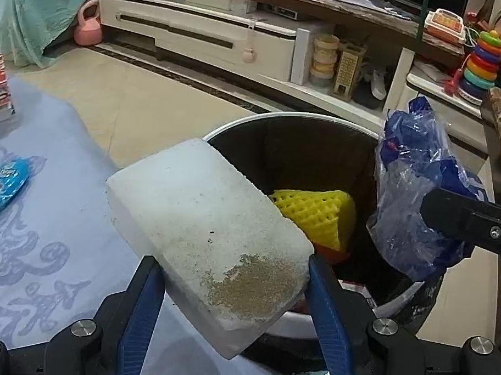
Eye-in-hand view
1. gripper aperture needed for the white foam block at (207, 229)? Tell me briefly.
0.044 m or so.
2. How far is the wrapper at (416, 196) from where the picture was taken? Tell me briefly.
0.137 m from the camera.
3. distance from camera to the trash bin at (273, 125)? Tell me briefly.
0.305 m or so.
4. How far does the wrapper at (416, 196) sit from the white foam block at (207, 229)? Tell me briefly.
Around 0.094 m.
